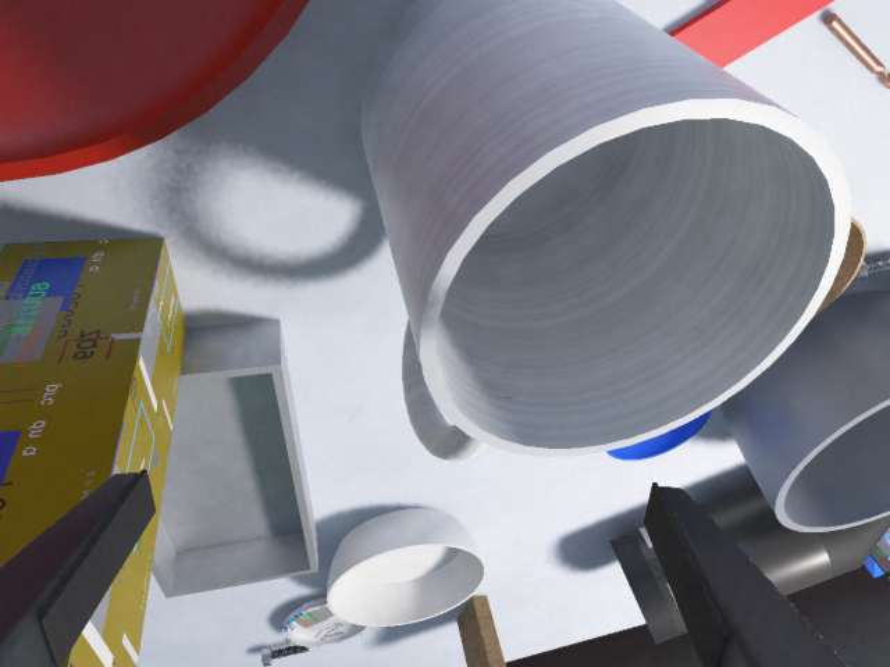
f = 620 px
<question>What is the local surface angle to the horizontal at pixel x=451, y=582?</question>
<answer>approximately 74 deg</answer>
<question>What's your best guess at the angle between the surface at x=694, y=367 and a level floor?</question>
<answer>approximately 90 deg</answer>
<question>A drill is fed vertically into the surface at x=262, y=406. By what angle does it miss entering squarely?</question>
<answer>approximately 0 deg</answer>
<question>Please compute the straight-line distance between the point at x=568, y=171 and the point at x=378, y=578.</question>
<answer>approximately 0.265 m</answer>
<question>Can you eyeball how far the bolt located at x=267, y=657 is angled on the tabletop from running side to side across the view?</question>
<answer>approximately 1 deg</answer>
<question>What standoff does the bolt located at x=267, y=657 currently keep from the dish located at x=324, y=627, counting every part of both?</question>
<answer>approximately 0.005 m</answer>
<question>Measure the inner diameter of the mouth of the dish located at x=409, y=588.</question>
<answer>approximately 0.083 m</answer>
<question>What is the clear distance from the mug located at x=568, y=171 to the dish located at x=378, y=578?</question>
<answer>approximately 0.132 m</answer>
